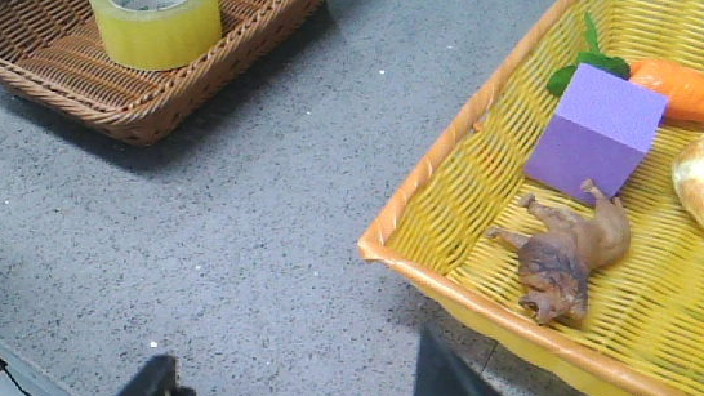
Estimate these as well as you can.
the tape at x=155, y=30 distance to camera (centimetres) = 53.1
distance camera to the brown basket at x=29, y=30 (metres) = 0.592
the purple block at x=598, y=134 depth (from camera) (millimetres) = 395
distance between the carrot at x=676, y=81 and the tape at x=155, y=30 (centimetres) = 39.8
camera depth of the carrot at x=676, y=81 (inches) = 17.9
